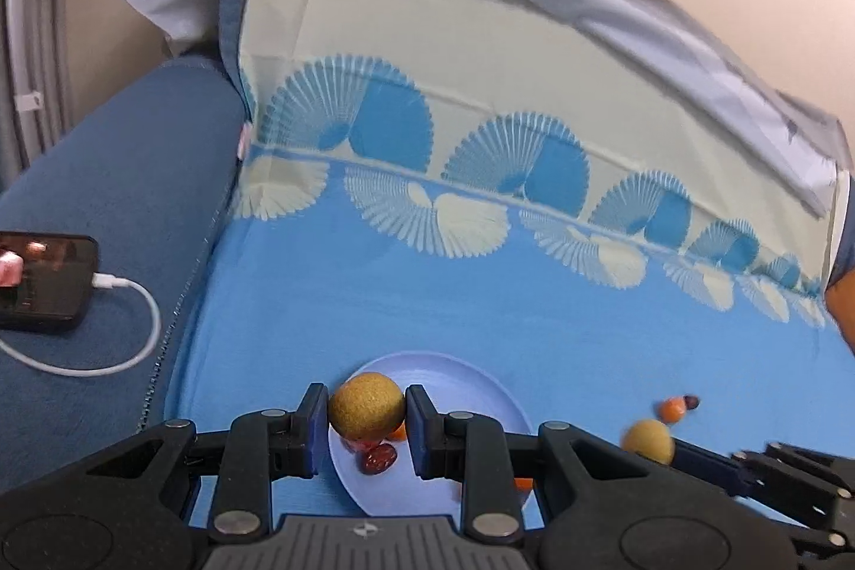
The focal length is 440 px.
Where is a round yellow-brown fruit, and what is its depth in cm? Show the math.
Position in the image: (367, 406)
Opposite edges: (337, 432), (397, 384)
Span in pixels = √((397 - 337)² + (432 - 384)²) = 77 px
Real span ≈ 2.5 cm
Distance from the camera = focal length × real span / span in pixels = 440 × 2.5 / 77 = 14.3 cm
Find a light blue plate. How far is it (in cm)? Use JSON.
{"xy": [452, 382], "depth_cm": 43.8}
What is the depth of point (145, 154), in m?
0.384
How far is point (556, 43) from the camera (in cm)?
57.2
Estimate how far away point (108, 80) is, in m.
0.742
